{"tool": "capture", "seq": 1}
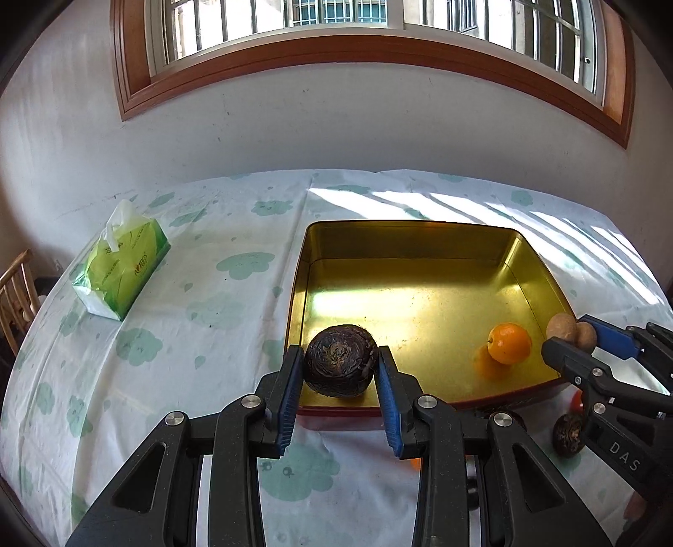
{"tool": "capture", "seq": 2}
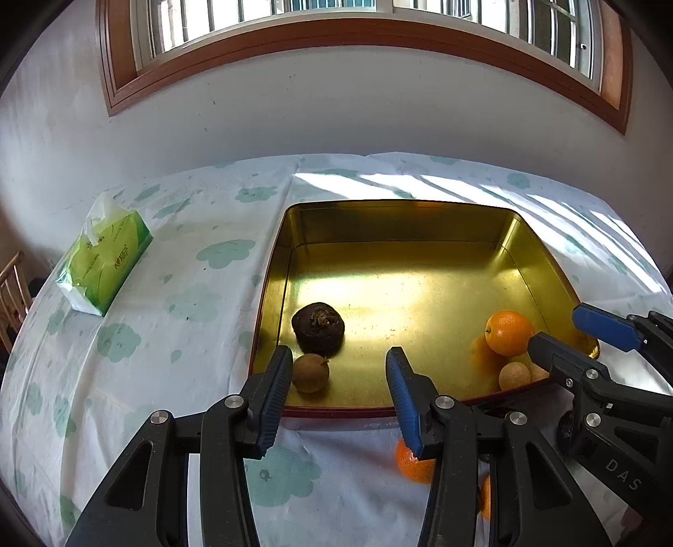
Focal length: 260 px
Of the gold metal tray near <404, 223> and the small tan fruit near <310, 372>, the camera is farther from the gold metal tray.
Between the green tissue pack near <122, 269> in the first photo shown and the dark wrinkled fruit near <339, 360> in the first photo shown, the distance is 0.281 m.
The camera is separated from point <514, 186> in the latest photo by 0.359 m.
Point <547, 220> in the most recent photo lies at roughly 0.292 m from the camera.
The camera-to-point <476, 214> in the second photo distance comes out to 0.226 m.
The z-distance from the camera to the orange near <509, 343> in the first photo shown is 0.166 m.
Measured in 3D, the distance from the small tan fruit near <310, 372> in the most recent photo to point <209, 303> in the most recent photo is 0.122 m.
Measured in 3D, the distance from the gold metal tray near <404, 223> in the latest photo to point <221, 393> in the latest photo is 0.215 m.
